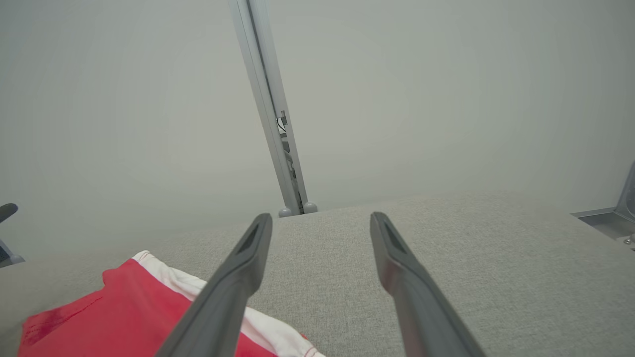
[request] How far off is the spot at (x=417, y=126) from whoever took this picture?
[reply] approx. 61.1 cm
[request] Does the camera see the spot at (x=129, y=321) from a shorter distance than the spot at (x=580, y=334)? Reply YES or NO.
[reply] NO
[request] How far back from the lens is the spot at (x=79, y=125)?
[reply] approx. 60.2 cm
[request] Give me the range from the camera to the spot at (x=474, y=224).
[reply] approx. 30.2 cm
[request] How much distance lies between the spot at (x=417, y=126) and the spot at (x=150, y=213), point to point?
[reply] approx. 78.6 cm
[request] I want to know how far the spot at (x=582, y=204) is from the spot at (x=580, y=334).
[reply] approx. 82.0 cm
[request] Please give distance of the spot at (x=474, y=224) from the spot at (x=79, y=125).
[reply] approx. 88.3 cm
